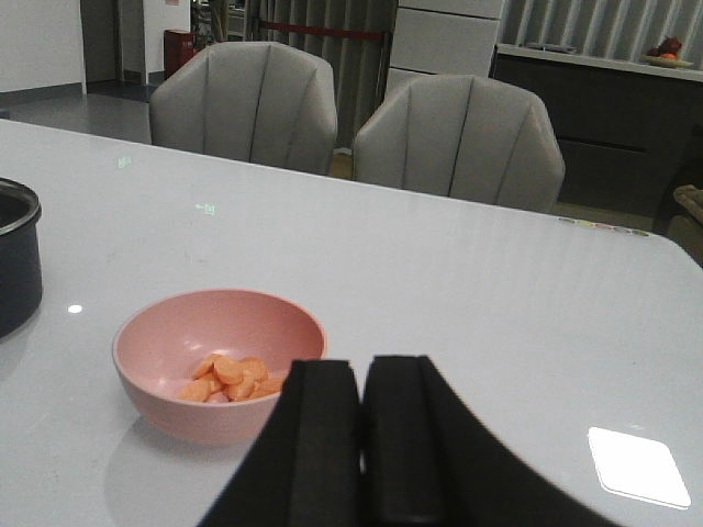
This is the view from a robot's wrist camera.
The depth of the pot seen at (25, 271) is 420 millimeters.
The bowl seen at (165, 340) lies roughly 300 millimeters from the fingertips.
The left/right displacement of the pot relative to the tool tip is 254 millimeters to the left.
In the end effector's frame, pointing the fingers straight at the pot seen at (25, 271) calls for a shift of 254 millimeters to the left and 92 millimeters down.
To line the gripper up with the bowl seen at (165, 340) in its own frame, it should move 134 millimeters to the left and 123 millimeters down.
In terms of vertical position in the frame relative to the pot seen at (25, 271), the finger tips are further down.
